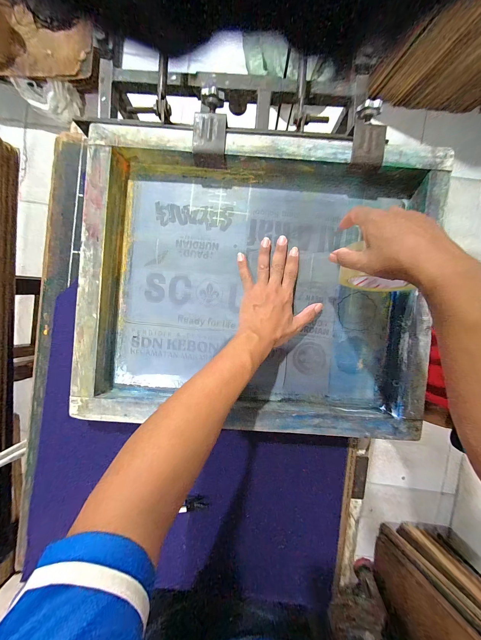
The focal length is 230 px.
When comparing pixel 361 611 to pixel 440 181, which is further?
pixel 361 611

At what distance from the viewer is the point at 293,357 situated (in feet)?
1.339

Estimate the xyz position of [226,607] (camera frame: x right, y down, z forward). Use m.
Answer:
(-0.025, 0.531, 0.417)

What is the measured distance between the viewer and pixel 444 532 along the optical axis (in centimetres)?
122.8

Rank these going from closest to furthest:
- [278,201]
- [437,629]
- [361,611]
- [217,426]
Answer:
[217,426]
[278,201]
[437,629]
[361,611]

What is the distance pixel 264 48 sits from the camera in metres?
1.036

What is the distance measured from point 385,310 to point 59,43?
5.360 ft

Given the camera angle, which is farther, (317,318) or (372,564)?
(372,564)

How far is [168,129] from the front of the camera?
0.356m

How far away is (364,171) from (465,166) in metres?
1.392

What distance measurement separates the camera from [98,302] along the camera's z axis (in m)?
0.364

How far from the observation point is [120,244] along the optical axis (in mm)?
397

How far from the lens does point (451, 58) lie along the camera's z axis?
2.953 feet

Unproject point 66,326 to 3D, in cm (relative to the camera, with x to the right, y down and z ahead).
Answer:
(-32.1, 1.2, 41.7)

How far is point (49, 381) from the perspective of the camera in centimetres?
41.2

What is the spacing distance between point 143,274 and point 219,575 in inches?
23.31

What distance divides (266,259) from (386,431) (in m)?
0.350

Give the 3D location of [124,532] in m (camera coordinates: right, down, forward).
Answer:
(-0.086, 0.158, 0.168)

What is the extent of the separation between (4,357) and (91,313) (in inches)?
9.71

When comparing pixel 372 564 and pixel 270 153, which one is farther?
pixel 372 564

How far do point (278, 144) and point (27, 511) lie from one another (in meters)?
0.776

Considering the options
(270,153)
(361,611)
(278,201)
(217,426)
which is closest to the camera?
(217,426)

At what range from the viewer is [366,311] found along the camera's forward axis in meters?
0.405
